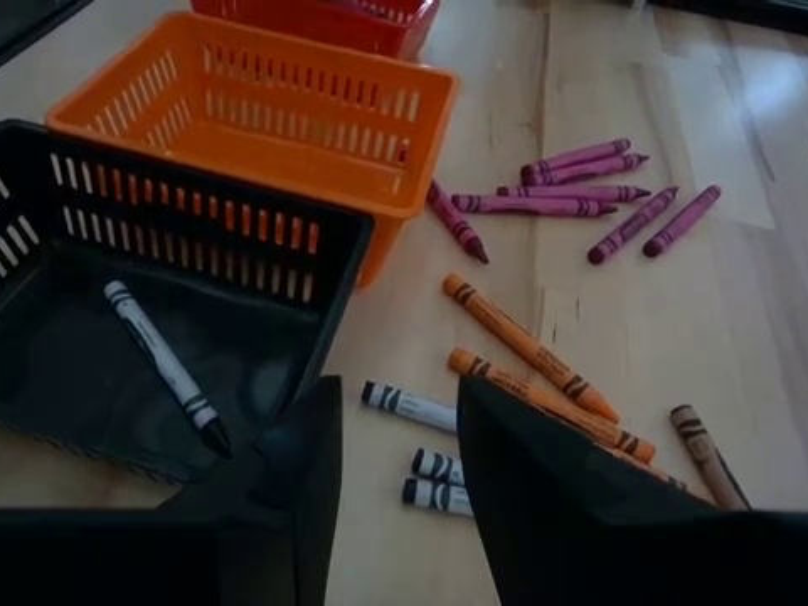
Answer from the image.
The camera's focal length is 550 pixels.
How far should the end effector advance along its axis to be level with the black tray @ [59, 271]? roughly 12.7 cm
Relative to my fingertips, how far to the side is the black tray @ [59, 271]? 13.5 cm to the left
